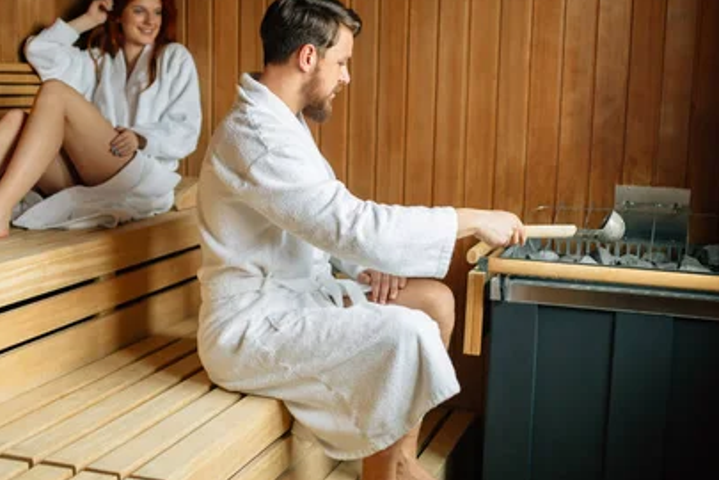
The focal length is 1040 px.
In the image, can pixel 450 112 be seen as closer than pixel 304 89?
No

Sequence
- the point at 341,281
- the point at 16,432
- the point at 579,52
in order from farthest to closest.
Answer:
1. the point at 579,52
2. the point at 341,281
3. the point at 16,432

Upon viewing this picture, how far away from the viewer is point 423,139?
3366mm

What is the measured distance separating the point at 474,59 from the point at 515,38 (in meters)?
0.14

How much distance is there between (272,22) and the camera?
2.34 m

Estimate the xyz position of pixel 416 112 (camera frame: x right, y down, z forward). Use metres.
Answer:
(0.18, -0.41, 3.36)

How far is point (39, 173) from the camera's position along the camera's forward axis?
2780 mm

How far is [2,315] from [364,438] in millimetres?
852

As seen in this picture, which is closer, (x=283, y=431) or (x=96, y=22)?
(x=283, y=431)

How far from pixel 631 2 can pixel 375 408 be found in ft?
5.15

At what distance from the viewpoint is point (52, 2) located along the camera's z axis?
3.52 meters

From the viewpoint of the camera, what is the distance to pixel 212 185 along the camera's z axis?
238cm

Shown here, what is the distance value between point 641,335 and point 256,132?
3.73 feet

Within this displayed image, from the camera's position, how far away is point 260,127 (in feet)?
7.40

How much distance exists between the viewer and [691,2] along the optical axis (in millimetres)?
3045

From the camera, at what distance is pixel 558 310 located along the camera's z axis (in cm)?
273

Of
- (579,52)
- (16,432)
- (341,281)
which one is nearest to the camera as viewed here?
(16,432)

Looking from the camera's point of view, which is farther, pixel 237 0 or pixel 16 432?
pixel 237 0

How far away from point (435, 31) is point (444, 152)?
385 mm

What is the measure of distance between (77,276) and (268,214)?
62 cm

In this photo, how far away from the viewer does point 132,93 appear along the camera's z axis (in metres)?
3.43

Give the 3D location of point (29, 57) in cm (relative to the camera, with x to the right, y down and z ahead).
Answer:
(-107, -59, 337)

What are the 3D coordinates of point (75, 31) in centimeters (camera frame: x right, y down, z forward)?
(-95, -70, 346)
